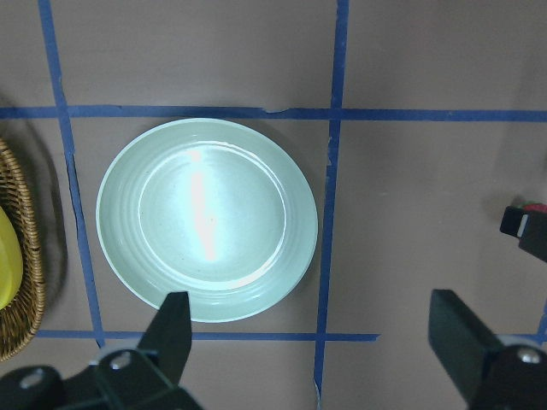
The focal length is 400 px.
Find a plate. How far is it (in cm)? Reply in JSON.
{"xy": [208, 213], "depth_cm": 37.3}
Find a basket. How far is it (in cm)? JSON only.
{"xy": [21, 315], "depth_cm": 39.2}
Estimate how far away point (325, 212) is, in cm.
37.9
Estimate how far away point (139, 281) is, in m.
0.383
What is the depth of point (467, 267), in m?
0.401
